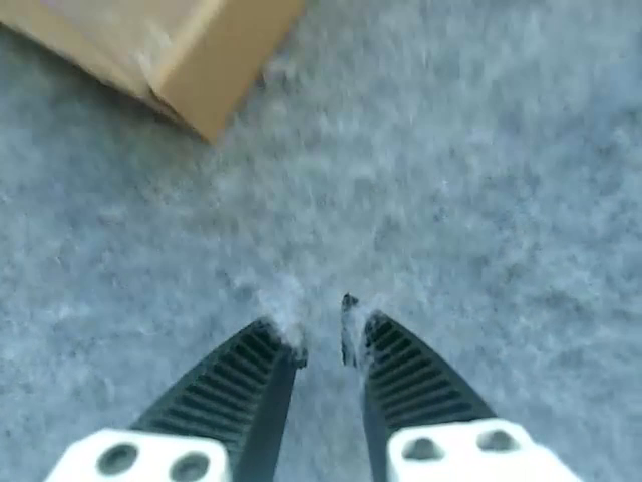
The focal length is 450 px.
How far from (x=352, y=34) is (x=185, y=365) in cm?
12.1

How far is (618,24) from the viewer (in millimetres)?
138

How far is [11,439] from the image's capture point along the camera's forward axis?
154 millimetres

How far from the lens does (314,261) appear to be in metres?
0.144

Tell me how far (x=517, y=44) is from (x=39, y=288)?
0.587ft

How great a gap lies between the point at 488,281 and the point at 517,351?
0.070 ft

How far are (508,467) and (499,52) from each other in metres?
0.120

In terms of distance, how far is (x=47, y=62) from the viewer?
17.6cm

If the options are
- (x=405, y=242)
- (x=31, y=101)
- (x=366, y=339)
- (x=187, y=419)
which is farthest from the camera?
(x=31, y=101)

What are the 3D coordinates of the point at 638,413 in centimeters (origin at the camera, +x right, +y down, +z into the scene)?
(8.7, 4.7, 12.3)

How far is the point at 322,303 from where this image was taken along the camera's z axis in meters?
0.142

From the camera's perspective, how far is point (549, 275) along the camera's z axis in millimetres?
131

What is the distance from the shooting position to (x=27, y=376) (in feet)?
0.512

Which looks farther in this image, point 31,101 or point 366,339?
point 31,101

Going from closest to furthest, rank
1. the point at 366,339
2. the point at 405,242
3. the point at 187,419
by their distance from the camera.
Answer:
the point at 187,419 < the point at 366,339 < the point at 405,242

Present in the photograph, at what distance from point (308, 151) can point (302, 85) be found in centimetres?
2.2

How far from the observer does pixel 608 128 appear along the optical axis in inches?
5.29

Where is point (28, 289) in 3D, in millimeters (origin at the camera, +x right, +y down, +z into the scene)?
(-103, 17, 161)

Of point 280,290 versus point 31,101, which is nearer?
point 280,290

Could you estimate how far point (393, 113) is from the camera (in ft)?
0.475

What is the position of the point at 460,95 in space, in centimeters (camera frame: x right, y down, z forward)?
(4.4, -4.5, 14.2)

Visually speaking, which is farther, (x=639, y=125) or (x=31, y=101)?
(x=31, y=101)

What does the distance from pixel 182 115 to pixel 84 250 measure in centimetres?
6.1
